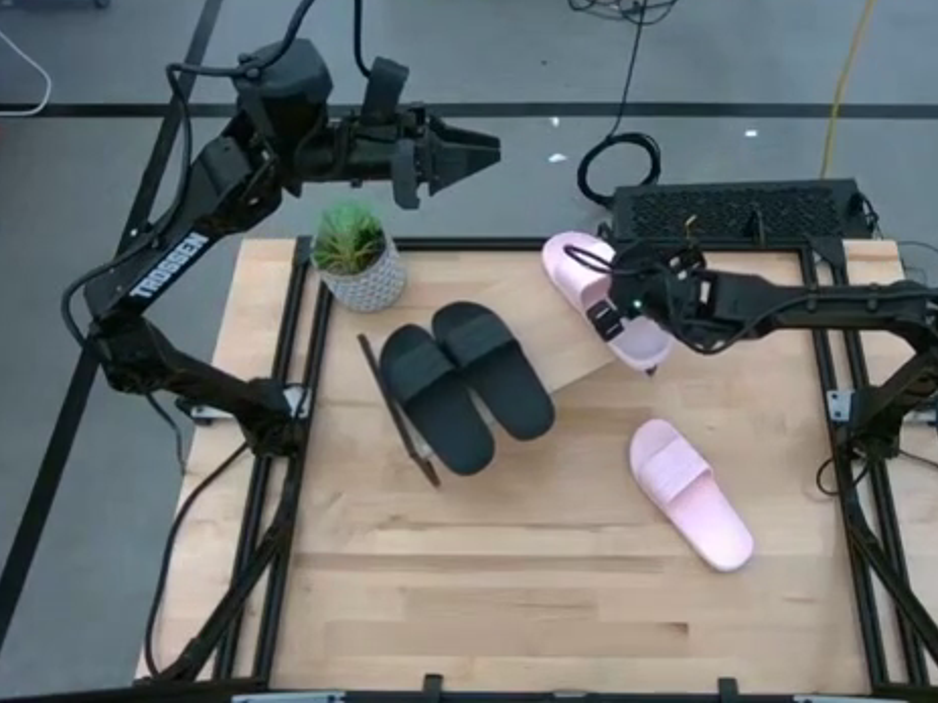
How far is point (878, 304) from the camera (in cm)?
67.5
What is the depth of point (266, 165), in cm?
56.4
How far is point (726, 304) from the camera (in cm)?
73.8
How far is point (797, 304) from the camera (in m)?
0.71
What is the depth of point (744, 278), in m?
0.75
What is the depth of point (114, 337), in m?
0.63
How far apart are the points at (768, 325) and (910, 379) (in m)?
0.20
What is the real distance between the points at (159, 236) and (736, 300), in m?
0.59
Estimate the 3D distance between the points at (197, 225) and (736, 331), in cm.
56.3
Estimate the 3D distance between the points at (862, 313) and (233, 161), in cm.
63.3
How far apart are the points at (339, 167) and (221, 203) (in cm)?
10.8
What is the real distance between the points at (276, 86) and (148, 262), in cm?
21.7
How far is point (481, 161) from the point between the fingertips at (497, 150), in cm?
3.3
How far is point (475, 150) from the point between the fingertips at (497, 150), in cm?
3.8
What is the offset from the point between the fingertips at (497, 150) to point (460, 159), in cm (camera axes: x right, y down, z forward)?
-3.2, 1.7, -3.3
